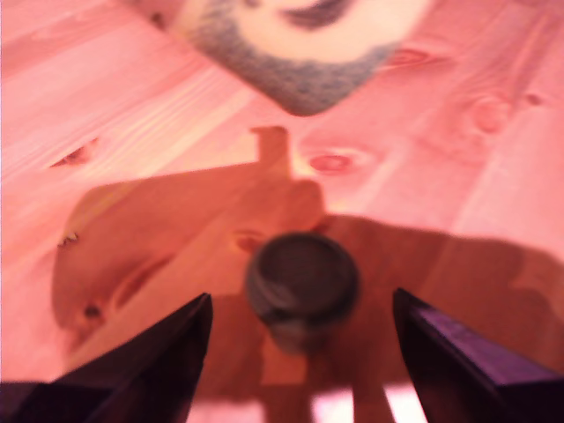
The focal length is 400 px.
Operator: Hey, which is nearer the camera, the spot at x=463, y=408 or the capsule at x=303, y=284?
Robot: The spot at x=463, y=408
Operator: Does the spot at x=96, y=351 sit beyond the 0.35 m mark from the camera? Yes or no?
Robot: No
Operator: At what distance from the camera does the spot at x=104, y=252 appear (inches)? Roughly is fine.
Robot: ~7 in
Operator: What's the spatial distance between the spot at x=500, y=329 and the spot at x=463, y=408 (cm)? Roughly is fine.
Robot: ~8 cm
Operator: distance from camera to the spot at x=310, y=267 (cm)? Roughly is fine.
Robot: ~13 cm
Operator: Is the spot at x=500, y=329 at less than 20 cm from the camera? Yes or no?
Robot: Yes
